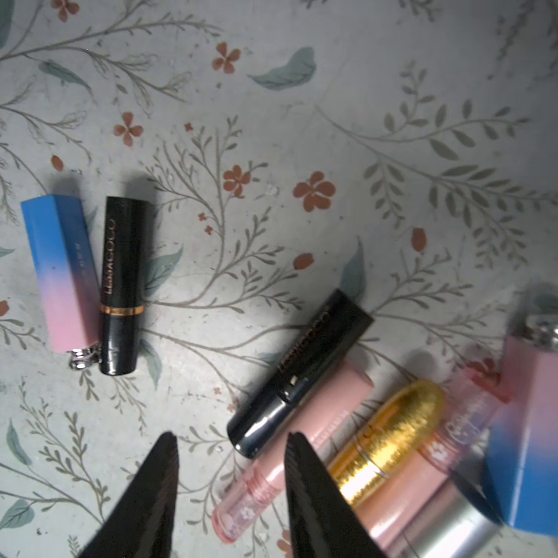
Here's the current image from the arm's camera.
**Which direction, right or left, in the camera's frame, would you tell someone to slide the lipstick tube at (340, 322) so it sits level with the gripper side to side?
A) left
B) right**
A) left

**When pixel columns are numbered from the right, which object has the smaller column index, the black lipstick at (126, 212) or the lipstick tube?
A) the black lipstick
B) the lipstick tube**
B) the lipstick tube

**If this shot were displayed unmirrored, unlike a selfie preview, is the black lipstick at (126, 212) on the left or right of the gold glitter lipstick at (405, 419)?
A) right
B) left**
B) left

